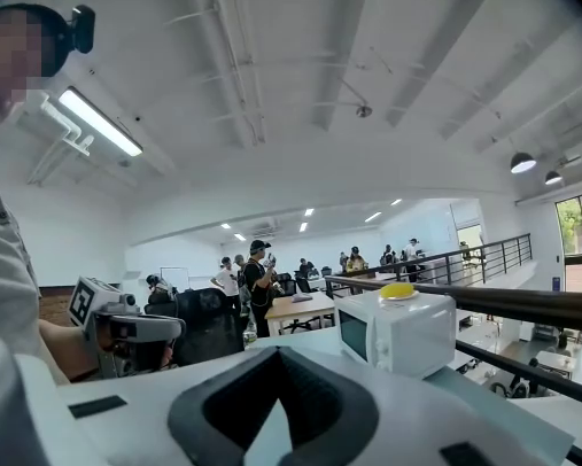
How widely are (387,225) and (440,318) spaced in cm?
605.8

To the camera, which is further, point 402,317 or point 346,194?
point 346,194

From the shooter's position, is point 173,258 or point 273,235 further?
point 273,235

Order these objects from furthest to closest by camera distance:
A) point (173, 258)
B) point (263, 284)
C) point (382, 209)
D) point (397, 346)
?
point (382, 209), point (173, 258), point (263, 284), point (397, 346)

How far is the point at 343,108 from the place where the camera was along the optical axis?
99.04 inches

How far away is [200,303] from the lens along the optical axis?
0.806 metres

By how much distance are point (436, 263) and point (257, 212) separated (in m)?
5.060

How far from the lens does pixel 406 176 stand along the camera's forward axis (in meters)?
2.864

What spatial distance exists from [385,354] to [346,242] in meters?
5.384

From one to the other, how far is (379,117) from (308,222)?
3.323 meters

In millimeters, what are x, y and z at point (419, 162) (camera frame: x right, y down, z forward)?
(2522, -1457, 2957)

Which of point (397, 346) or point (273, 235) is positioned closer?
point (397, 346)

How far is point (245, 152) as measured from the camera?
2.780 m

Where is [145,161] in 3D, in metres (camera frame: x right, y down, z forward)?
(-2.410, -1.295, 2.325)

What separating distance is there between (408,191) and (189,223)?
12.341ft

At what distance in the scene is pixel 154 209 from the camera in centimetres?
257.5

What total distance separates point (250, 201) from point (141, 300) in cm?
284.4

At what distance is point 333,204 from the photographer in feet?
8.786

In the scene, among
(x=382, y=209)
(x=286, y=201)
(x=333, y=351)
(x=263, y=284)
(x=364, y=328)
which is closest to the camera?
(x=364, y=328)

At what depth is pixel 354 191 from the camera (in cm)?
271.9

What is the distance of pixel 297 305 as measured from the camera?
1971 millimetres

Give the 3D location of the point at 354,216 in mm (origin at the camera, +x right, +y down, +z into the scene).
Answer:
(1999, -553, 5392)

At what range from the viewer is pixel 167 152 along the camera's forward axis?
94.14 inches
